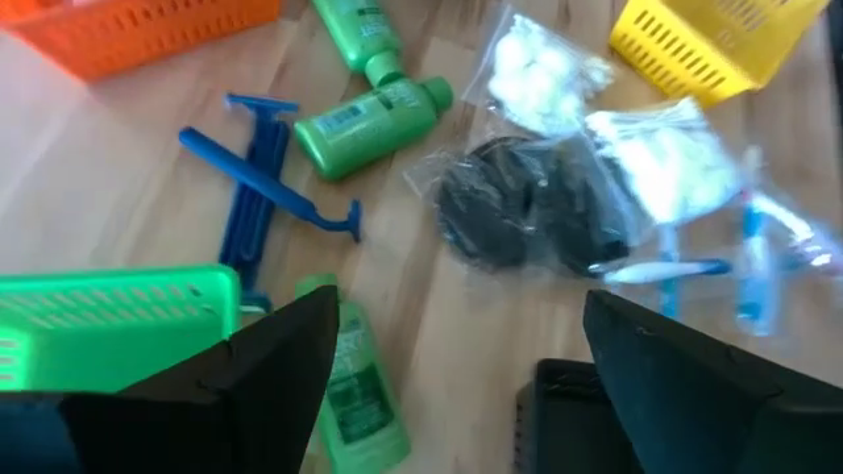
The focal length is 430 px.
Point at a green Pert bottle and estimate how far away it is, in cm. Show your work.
Location: (378, 123)
Opposite edges: (366, 93), (391, 153)
Apparent size = sqrt((391 - 366)**2 + (153 - 93)**2) = 65 px
Physical size ~ 3.8 cm
Distance = focal length * physical size / apparent size = 430 * 3.8 / 65 = 25.1 cm
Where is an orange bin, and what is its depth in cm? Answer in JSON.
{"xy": [100, 37], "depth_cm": 22.2}
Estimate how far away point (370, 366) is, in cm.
21.0
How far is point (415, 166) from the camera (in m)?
0.272
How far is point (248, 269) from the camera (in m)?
0.229
